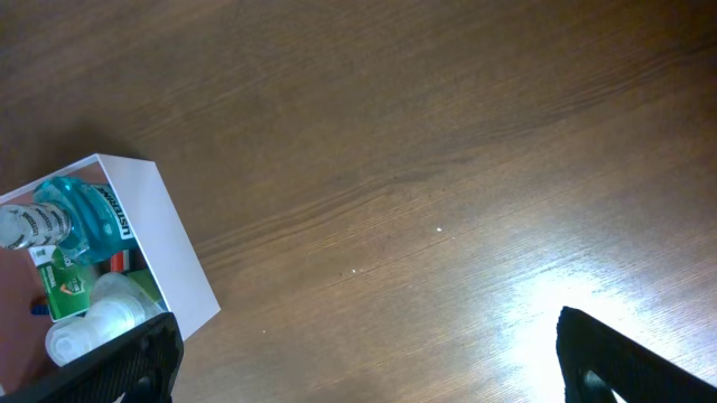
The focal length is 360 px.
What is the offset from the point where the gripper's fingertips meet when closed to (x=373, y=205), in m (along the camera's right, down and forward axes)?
(0.022, -0.029, 0.324)

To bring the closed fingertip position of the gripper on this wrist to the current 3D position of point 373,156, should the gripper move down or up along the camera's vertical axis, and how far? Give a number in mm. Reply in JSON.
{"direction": "up", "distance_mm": 86}

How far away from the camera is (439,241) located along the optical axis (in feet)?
1.371

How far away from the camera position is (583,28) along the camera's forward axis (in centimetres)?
40.9

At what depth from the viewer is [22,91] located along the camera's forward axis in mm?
424

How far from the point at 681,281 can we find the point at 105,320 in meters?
0.591

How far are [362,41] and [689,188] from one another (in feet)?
1.342

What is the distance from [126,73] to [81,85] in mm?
56

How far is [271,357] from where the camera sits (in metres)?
0.426

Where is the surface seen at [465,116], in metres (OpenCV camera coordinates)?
(0.126, -0.095, 0.414)

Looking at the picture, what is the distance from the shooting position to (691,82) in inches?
16.05

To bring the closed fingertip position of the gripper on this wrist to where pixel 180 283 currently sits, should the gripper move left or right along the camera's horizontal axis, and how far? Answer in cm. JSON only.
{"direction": "left", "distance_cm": 17.6}

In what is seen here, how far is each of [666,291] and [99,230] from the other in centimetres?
58.8

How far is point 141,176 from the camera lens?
0.384m

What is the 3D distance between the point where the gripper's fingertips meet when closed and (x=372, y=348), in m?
0.357

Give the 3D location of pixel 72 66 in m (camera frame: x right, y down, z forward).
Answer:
(-0.332, -0.157, 0.422)

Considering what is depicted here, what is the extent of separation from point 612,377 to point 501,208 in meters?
0.362

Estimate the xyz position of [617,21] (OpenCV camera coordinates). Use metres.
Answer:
(0.298, -0.203, 0.408)

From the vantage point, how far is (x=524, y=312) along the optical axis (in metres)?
0.418

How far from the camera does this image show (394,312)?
0.421 meters

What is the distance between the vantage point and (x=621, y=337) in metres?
0.075

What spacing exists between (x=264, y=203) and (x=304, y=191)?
0.047 m
